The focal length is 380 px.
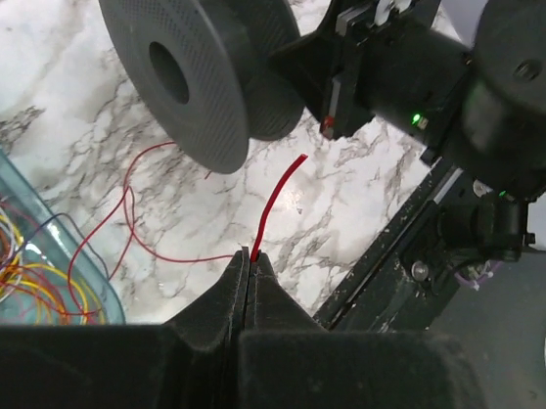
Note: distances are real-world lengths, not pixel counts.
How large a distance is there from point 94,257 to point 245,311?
1.146 ft

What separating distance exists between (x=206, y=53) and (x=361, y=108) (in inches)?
4.27

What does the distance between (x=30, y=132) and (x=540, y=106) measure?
0.412 meters

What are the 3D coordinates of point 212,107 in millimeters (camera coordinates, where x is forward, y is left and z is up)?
(293, 46, 74)

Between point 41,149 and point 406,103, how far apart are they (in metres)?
0.344

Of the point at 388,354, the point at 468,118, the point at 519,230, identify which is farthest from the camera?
the point at 519,230

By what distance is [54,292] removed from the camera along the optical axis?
364 millimetres

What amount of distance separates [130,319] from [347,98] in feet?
1.040

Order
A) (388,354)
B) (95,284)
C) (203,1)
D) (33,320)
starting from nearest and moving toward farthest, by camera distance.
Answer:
(388,354)
(203,1)
(95,284)
(33,320)

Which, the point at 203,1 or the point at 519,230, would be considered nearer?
the point at 203,1

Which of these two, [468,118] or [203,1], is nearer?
[468,118]

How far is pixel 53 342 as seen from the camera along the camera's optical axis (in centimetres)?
3.3

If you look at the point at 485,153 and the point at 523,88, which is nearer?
the point at 523,88

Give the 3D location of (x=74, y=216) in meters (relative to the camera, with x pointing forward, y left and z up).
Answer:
(0.383, 0.200, -0.012)

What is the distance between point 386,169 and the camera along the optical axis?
0.549m

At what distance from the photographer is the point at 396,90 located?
8.31 inches

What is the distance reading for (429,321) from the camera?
0.558 m

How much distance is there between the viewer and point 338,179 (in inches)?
20.24

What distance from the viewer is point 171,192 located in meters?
0.424

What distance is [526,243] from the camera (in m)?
0.437

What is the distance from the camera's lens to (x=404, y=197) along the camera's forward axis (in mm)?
559

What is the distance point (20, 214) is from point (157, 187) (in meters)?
0.132

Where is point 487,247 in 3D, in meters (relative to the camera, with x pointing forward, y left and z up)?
(0.479, -0.270, -0.054)
